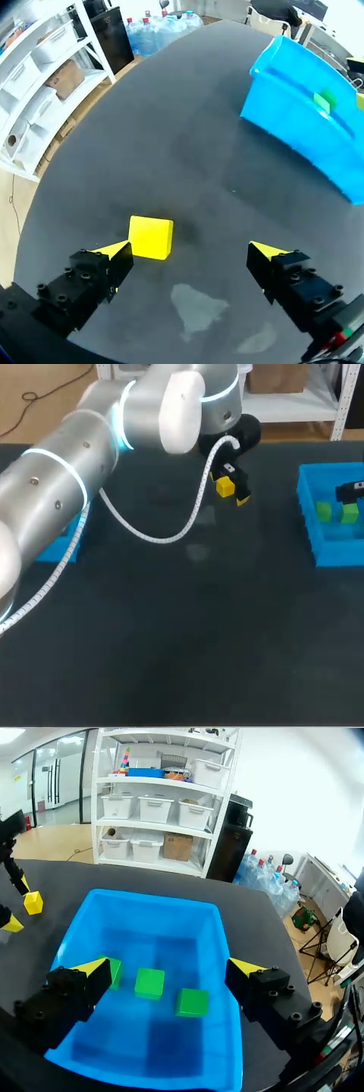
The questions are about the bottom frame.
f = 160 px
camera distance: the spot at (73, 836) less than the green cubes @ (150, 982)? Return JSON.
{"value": false}
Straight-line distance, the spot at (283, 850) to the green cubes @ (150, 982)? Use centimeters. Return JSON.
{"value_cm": 217.7}
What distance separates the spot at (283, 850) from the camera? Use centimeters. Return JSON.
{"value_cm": 165.8}
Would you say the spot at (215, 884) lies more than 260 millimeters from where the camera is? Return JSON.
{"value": true}
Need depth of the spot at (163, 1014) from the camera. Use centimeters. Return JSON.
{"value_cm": 16.1}
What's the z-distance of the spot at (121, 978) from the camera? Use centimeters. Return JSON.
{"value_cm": 18.2}
